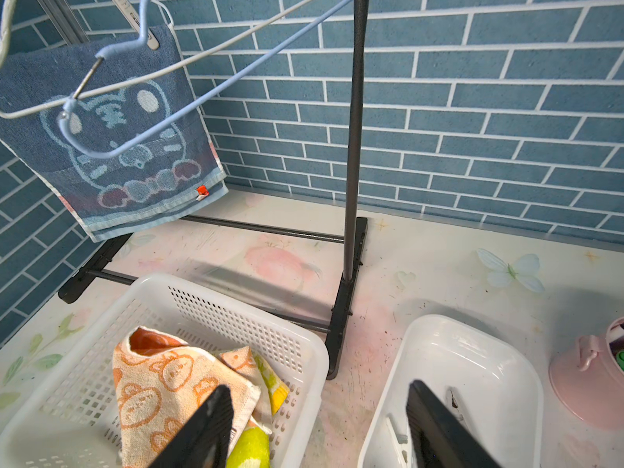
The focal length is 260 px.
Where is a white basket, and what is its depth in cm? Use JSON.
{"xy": [61, 431], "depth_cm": 36.2}
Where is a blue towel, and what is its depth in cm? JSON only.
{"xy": [136, 190], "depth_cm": 44.7}
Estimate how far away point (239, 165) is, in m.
0.72
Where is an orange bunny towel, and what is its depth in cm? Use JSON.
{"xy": [167, 374], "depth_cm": 36.1}
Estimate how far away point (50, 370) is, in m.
0.48
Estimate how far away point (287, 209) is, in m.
0.67
